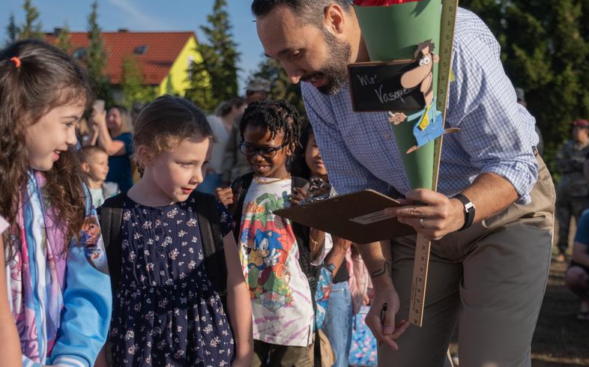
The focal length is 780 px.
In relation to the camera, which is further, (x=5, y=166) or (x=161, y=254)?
(x=161, y=254)

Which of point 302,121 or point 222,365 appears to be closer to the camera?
point 222,365

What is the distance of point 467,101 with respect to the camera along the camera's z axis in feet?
8.63

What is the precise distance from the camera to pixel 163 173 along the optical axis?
3.20m

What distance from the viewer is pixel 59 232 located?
2.37 m

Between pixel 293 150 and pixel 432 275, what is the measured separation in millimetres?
1527

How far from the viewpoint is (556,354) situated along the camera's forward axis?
6570 mm

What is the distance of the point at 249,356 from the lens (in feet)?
10.5

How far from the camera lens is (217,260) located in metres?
3.17

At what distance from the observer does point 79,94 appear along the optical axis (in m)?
2.39

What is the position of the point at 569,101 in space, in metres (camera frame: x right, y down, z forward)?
(8.19, -2.45, 23.41)

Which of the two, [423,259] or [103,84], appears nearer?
[423,259]

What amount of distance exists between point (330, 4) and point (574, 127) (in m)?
10.1

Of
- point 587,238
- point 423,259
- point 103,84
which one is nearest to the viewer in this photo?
point 423,259

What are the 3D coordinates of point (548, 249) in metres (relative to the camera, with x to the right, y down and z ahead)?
(0.95, 0.25, 2.94)

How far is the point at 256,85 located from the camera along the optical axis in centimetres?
800

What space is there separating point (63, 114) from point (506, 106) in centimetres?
143

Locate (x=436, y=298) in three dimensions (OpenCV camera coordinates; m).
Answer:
(0.56, 0.46, 3.11)

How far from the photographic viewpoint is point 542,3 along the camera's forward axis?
24208 mm

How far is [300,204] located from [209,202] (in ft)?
2.31

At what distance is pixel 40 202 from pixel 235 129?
5.39m

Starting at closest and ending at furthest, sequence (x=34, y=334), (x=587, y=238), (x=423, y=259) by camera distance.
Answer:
(x=34, y=334), (x=423, y=259), (x=587, y=238)

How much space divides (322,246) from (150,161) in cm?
127
